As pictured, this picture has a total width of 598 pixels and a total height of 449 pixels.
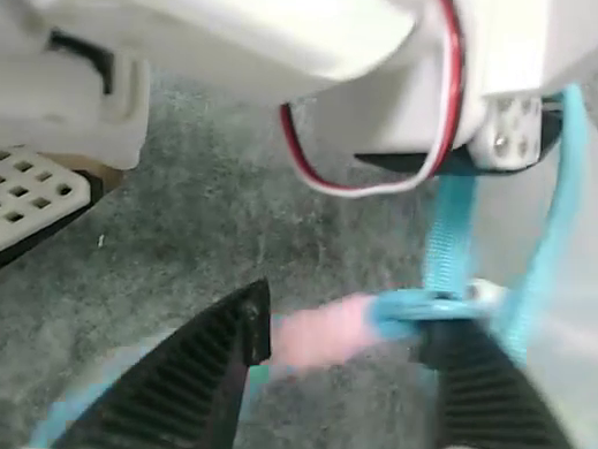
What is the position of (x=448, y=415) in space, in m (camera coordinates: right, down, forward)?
(0.025, 0.032, 0.088)

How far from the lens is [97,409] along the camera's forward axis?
3.48 inches

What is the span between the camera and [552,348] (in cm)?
27.3

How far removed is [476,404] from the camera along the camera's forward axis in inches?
3.55

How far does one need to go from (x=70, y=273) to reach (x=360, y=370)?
137mm

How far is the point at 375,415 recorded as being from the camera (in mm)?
249

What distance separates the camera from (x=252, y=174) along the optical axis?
0.248 meters

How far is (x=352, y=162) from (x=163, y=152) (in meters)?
0.092

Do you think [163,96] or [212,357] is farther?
[163,96]

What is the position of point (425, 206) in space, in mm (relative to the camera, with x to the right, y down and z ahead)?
(66, -9, 269)

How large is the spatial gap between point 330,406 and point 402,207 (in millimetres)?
104

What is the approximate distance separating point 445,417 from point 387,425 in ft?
0.576

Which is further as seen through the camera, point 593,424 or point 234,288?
point 593,424

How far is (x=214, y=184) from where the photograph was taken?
243 millimetres

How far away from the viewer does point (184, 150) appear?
242 mm

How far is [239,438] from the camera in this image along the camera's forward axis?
0.761 ft

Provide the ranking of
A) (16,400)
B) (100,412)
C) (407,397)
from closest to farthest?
(100,412), (16,400), (407,397)

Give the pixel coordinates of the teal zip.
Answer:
(447, 228)
